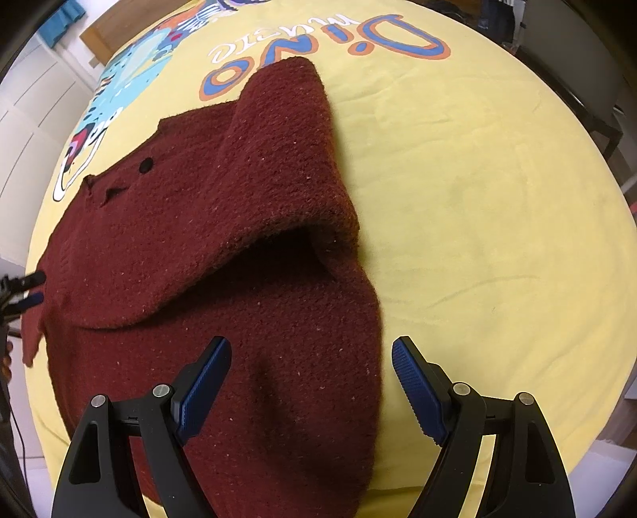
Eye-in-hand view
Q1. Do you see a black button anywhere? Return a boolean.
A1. True

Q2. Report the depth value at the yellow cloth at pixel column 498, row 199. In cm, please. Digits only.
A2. 13.4

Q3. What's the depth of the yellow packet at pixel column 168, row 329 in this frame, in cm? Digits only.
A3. Not in the image

